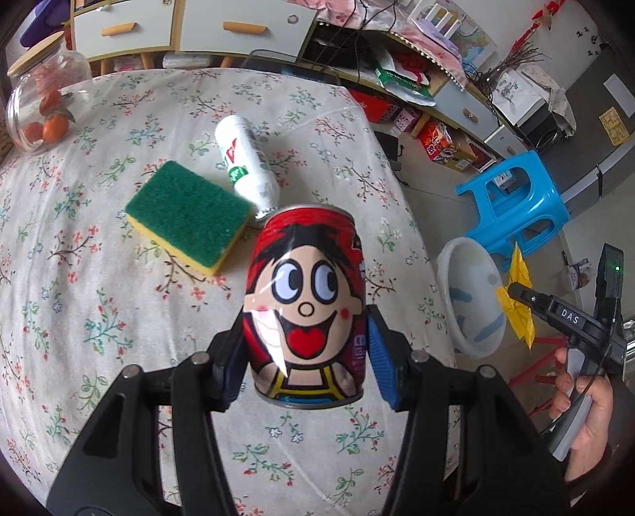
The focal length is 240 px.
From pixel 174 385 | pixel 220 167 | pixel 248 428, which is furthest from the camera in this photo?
pixel 220 167

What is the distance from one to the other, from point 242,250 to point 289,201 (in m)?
0.07

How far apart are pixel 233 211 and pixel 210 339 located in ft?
0.31

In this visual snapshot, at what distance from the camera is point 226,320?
0.550ft

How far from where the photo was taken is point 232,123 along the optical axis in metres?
0.20

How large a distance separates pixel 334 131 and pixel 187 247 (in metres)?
0.24

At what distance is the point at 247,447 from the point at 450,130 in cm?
131.4

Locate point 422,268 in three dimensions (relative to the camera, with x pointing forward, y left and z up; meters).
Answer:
(0.255, -0.130, -0.022)

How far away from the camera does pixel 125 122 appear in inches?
7.60

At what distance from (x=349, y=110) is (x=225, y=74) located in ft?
0.65

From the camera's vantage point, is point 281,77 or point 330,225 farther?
point 281,77

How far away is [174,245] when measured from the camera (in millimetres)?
148

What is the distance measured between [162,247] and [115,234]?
4.8 centimetres

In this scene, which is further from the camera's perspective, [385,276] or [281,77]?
[281,77]

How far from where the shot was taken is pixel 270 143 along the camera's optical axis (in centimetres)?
25.0

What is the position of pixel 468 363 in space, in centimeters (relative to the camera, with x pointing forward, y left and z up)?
(63.4, -54.7, -38.8)

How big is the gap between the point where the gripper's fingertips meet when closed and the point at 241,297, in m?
0.07

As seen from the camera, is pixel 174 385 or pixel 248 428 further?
pixel 248 428

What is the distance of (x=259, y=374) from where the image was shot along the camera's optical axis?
3.43 inches

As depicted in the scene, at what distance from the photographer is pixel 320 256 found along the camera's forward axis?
0.10 meters

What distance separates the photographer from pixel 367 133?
1.051ft

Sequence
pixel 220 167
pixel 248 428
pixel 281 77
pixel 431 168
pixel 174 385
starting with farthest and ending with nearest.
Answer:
1. pixel 431 168
2. pixel 281 77
3. pixel 220 167
4. pixel 248 428
5. pixel 174 385

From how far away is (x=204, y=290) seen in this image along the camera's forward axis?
0.559 ft

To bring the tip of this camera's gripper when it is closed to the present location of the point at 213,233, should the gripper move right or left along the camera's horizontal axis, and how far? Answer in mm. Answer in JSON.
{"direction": "left", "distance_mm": 65}

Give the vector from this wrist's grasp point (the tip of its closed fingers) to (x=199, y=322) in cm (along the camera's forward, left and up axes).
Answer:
(3.0, 7.9, -1.8)

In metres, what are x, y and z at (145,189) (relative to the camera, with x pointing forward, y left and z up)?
(0.152, 0.124, 0.046)

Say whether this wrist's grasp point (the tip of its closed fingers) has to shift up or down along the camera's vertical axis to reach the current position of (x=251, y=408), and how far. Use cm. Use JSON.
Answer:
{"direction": "down", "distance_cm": 8.1}
